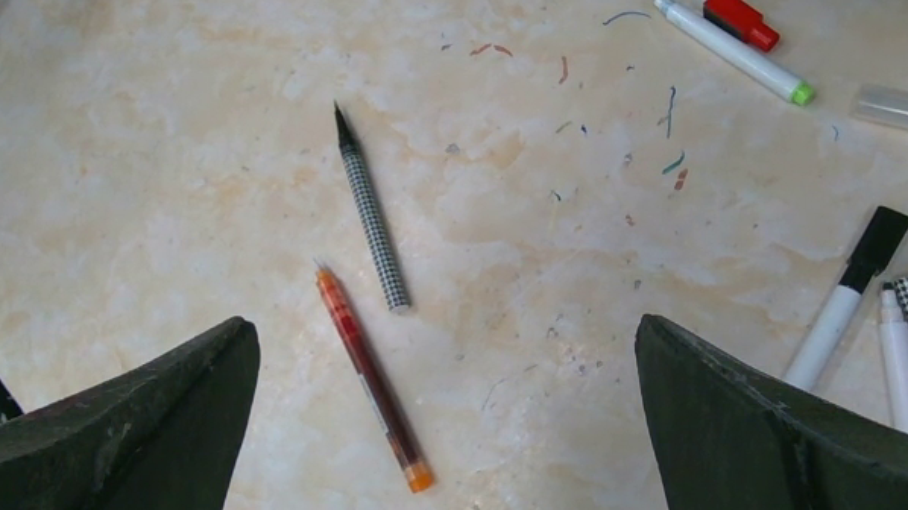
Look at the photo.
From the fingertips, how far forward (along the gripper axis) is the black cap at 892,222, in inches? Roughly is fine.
3in

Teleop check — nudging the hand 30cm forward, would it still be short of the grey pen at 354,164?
no

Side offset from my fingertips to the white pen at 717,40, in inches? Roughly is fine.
5in right

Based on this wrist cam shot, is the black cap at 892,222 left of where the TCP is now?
no

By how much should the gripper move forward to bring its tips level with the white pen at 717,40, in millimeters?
170mm

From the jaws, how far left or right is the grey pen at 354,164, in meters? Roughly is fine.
0.05m left

